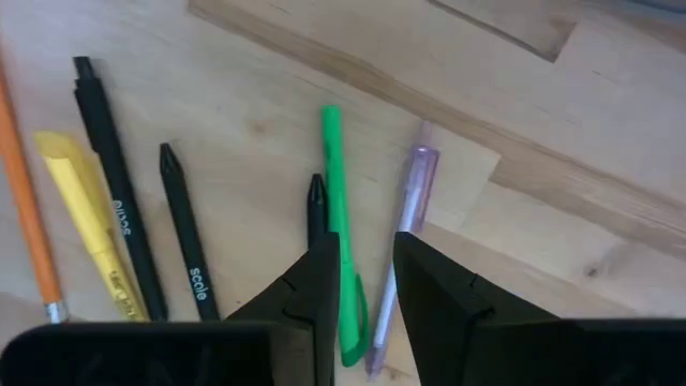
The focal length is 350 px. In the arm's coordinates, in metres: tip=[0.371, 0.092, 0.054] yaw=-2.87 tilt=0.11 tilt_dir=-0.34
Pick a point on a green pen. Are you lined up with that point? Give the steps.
Green pen: pixel (338, 204)
Going straight down, the gripper lands at: (372, 192)
Error right in the picture ≈ -0.017 m
Error up in the picture ≈ -0.005 m
Picture right, in the arm's axes = (cos(yaw), sin(yaw)) = (cos(-2.87), sin(-2.87)) = (-0.963, -0.268)
Picture up, in the arm's axes = (-sin(yaw), cos(yaw)) = (0.268, -0.963)
Move = error right × picture right + error up × picture up = -0.017 × (-0.963, -0.268) + (-0.005) × (0.268, -0.963) = (0.015, 0.009) m
Target = tip + move = (0.371, 0.092) + (0.015, 0.009) = (0.386, 0.101) m
Distance to move = √(0.015² + 0.009²) = 0.017 m
Lined up (within 0.02 m)? 0.017 < 0.02, so yes
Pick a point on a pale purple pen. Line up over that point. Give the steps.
Pale purple pen: pixel (413, 209)
Going straight down, the gripper lands at: (372, 192)
Error right in the picture ≈ 0.019 m
Error up in the picture ≈ -0.009 m
Picture right, in the arm's axes = (cos(yaw), sin(yaw)) = (cos(-2.87), sin(-2.87)) = (-0.963, -0.268)
Picture up, in the arm's axes = (-sin(yaw), cos(yaw)) = (0.268, -0.963)
Move = error right × picture right + error up × picture up = 0.019 × (-0.963, -0.268) + (-0.009) × (0.268, -0.963) = (-0.021, 0.004) m
Target = tip + move = (0.371, 0.092) + (-0.021, 0.004) = (0.350, 0.096) m
Distance to move = √((-0.021)² + 0.004²) = 0.021 m
Lined up already (within 0.02 m)? 0.021 ≥ 0.02, so no
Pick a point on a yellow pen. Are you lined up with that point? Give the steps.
Yellow pen: pixel (91, 229)
Going straight down, the gripper lands at: (372, 192)
Error right in the picture ≈ -0.138 m
Error up in the picture ≈ -0.020 m
Picture right, in the arm's axes = (cos(yaw), sin(yaw)) = (cos(-2.87), sin(-2.87)) = (-0.963, -0.268)
Picture up, in the arm's axes = (-sin(yaw), cos(yaw)) = (0.268, -0.963)
Move = error right × picture right + error up × picture up = -0.138 × (-0.963, -0.268) + (-0.020) × (0.268, -0.963) = (0.128, 0.056) m
Target = tip + move = (0.371, 0.092) + (0.128, 0.056) = (0.499, 0.148) m
Distance to move = √(0.128² + 0.056²) = 0.140 m
Lined up (within 0.02 m)? 0.140 ≥ 0.02, so no
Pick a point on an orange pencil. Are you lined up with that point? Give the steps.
Orange pencil: pixel (24, 204)
Going straight down, the gripper lands at: (372, 192)
Error right in the picture ≈ -0.175 m
Error up in the picture ≈ -0.008 m
Picture right, in the arm's axes = (cos(yaw), sin(yaw)) = (cos(-2.87), sin(-2.87)) = (-0.963, -0.268)
Picture up, in the arm's axes = (-sin(yaw), cos(yaw)) = (0.268, -0.963)
Move = error right × picture right + error up × picture up = -0.175 × (-0.963, -0.268) + (-0.008) × (0.268, -0.963) = (0.166, 0.055) m
Target = tip + move = (0.371, 0.092) + (0.166, 0.055) = (0.537, 0.147) m
Distance to move = √(0.166² + 0.055²) = 0.175 m
Lined up (within 0.02 m)? 0.175 ≥ 0.02, so no
